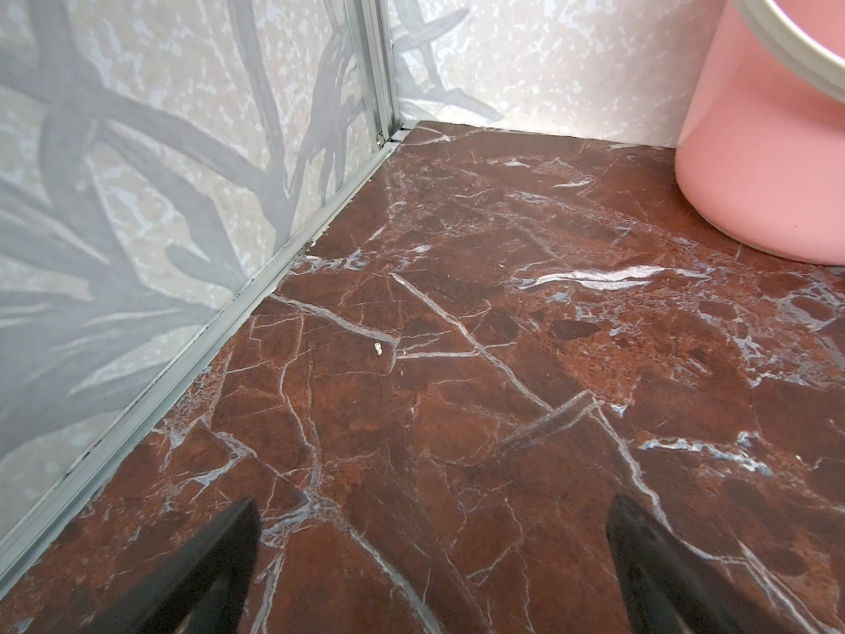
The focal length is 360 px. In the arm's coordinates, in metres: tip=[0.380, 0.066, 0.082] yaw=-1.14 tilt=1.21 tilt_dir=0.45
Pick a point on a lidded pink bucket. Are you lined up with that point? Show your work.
Lidded pink bucket: pixel (803, 165)
Spot straight below the gripper: (442, 570)
Offset right in the picture: about 0.208 m
Offset up in the picture: about 0.162 m
Picture right, in the arm's axes = (cos(yaw), sin(yaw)) = (cos(-1.14), sin(-1.14)) = (0.418, -0.909)
Picture up, in the arm's axes = (-sin(yaw), cos(yaw)) = (0.909, 0.418)
Move = offset right * picture right + offset up * picture up = 0.208 * (0.418, -0.909) + 0.162 * (0.909, 0.418) = (0.234, -0.121) m
Goal = tip + move = (0.380, 0.066) + (0.234, -0.121) = (0.614, -0.055) m
Distance to move = sqrt(0.234^2 + (-0.121)^2) = 0.263 m
Lined up (within 0.02 m)? 0.263 >= 0.02, so no
